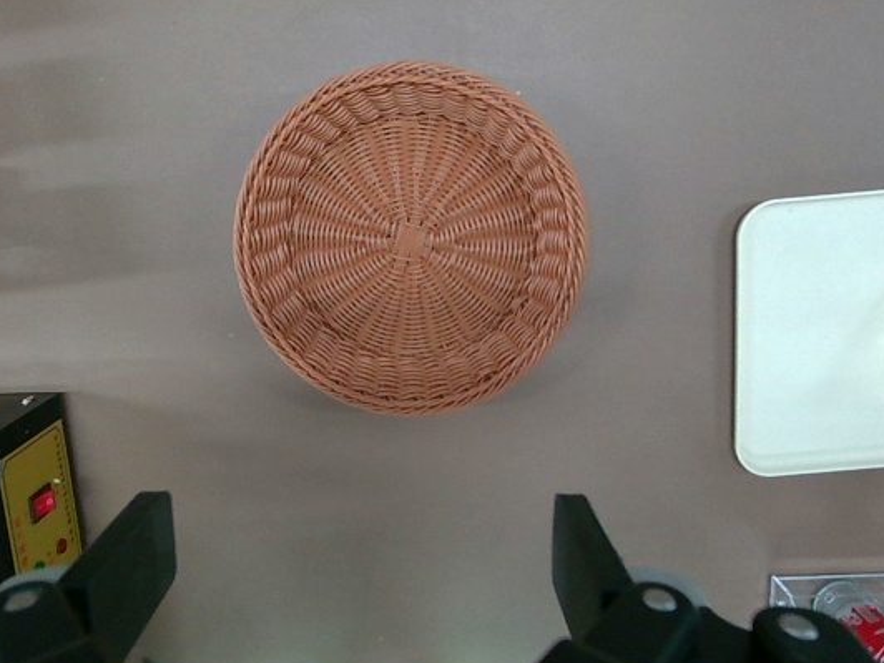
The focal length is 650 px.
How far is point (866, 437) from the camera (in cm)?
61.4
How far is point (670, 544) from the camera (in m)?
0.64
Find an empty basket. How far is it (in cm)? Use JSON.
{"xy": [409, 236], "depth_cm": 57.4}
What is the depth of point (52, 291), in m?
0.61
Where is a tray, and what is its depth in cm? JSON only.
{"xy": [811, 338], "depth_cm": 59.6}
